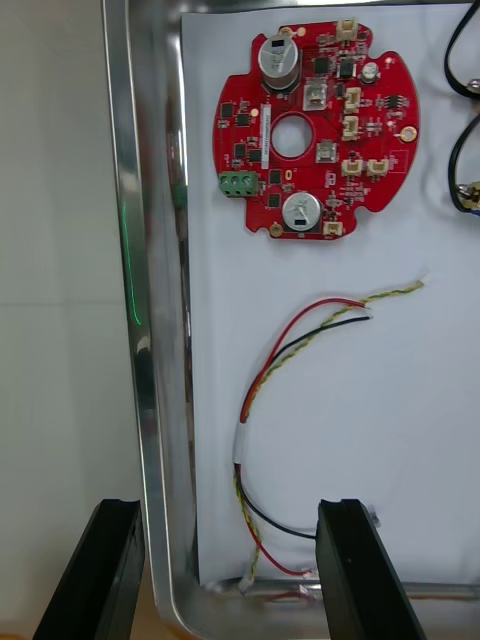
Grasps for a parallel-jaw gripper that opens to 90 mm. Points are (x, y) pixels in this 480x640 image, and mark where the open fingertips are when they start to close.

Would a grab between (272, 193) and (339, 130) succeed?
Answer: No

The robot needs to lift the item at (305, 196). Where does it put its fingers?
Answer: [[271, 242], [334, 182]]

